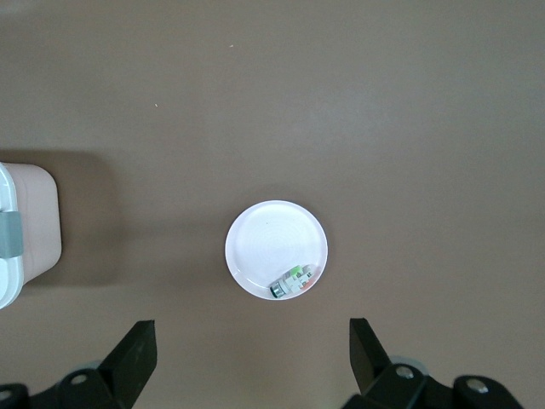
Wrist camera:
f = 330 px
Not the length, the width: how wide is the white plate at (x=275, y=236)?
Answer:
18.0 centimeters
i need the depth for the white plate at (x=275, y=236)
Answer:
60.6 centimeters
